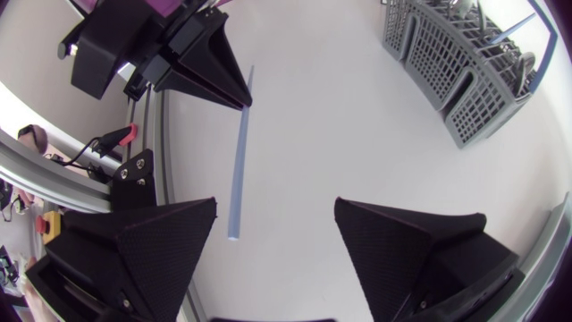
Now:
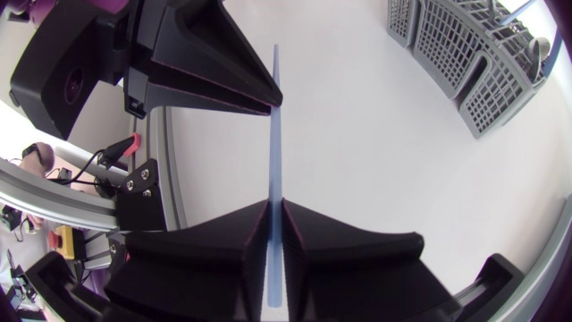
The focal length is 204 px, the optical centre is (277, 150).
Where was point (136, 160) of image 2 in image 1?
[131, 150]
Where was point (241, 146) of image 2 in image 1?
[235, 142]
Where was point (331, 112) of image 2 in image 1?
[322, 116]
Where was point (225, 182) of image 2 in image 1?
[217, 176]
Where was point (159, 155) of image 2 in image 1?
[155, 146]
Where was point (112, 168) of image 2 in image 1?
[105, 157]
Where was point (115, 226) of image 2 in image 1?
[109, 211]
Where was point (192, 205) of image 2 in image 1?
[183, 196]
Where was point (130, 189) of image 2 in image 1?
[124, 177]
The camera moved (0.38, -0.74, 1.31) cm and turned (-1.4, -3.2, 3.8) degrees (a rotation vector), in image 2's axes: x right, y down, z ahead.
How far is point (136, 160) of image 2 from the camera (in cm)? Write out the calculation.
In image 1: (131, 150)
Lens distortion: too large to triangulate
Depth ≈ 25.6 cm
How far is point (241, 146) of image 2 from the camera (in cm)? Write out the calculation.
In image 1: (235, 142)
Lens distortion: small
With the camera's turn undone = (235, 142) rotated by (1.4, 3.2, -3.8) degrees = (246, 140)
Disparity in y = 140 - 146 = -6 px, too small to triangulate
Depth ≈ 24.8 cm
